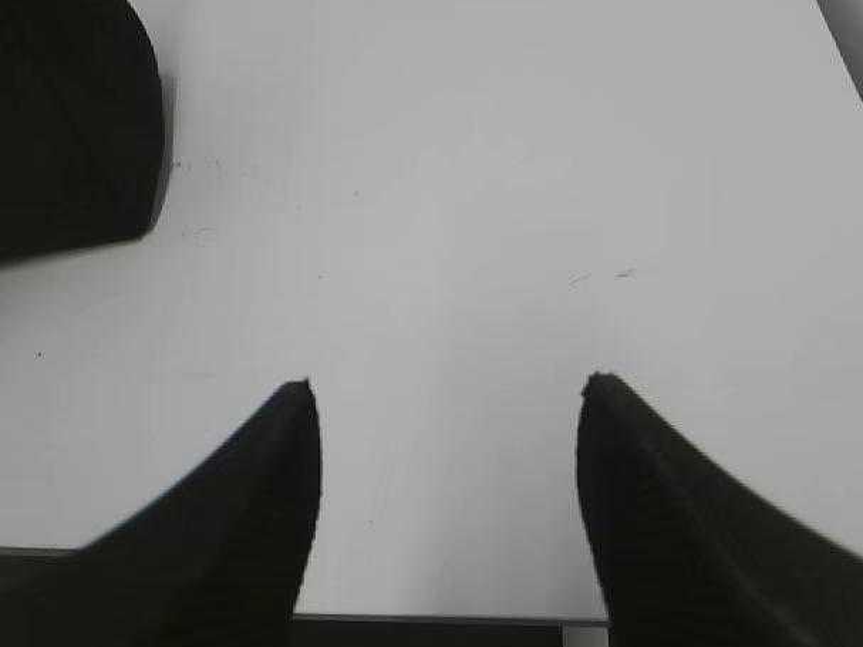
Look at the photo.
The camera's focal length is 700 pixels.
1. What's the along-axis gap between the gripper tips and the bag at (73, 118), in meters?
Roughly 0.261 m
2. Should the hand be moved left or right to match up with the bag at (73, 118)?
Left
